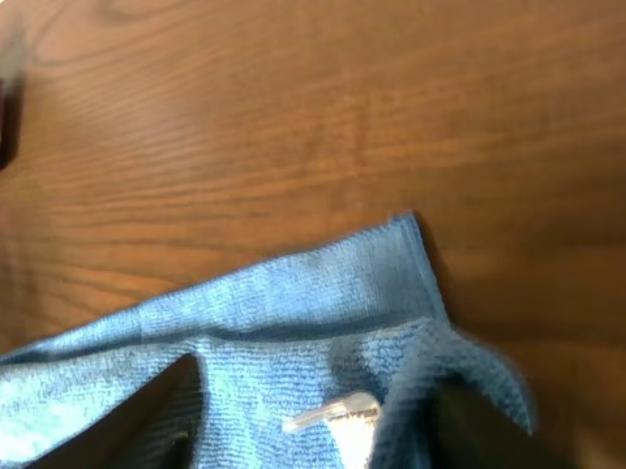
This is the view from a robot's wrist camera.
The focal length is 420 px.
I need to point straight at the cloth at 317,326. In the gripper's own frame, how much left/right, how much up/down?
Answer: right: 0.3 cm / down: 2.5 cm
